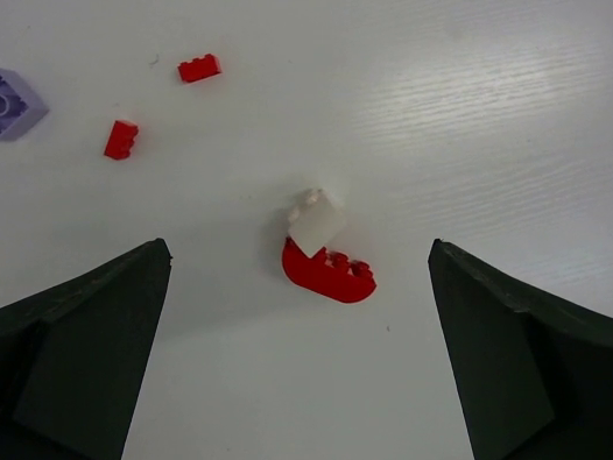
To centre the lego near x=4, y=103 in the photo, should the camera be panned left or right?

left

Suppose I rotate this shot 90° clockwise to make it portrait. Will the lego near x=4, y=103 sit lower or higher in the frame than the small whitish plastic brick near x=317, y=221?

higher

